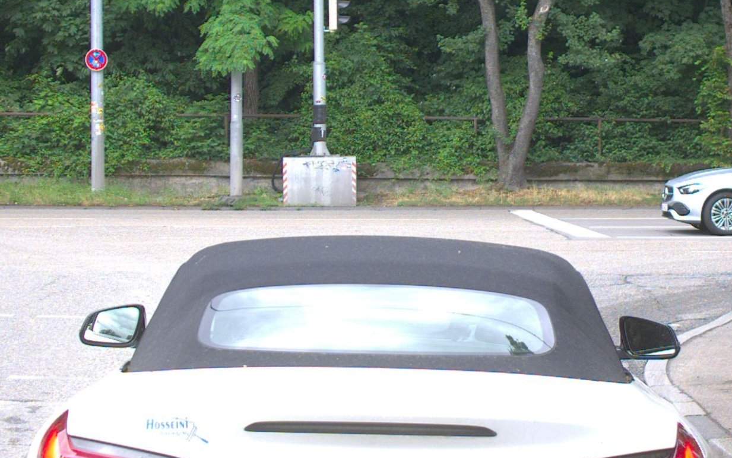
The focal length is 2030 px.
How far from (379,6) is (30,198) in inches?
354

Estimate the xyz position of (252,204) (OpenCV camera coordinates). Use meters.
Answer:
(-2.18, -0.47, 38.93)

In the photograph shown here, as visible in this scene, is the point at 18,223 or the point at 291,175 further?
the point at 291,175

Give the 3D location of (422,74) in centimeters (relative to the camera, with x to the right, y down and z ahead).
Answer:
(121, -330, 4373)

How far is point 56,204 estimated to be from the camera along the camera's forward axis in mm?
38978

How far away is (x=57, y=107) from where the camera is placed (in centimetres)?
4174

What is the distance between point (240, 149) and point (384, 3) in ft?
16.9

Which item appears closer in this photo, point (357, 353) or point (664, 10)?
point (357, 353)

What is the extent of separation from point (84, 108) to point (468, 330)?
3660cm

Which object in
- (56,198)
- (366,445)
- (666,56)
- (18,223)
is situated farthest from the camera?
(666,56)

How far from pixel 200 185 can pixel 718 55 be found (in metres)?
10.6

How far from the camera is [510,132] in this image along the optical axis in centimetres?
4035

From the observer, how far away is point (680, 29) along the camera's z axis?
41.7 meters

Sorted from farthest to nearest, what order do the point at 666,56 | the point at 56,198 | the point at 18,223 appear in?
the point at 666,56, the point at 56,198, the point at 18,223

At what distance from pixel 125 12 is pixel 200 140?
3732mm

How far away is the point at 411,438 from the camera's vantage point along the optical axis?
469cm

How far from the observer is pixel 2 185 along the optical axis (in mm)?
40156

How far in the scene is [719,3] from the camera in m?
43.1

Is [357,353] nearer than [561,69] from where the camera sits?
Yes

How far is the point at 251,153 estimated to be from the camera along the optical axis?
131 feet

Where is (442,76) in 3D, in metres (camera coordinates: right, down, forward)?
(1.66, -3.28, 44.13)

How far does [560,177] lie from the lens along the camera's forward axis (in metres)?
40.7

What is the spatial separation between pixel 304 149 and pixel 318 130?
48 centimetres
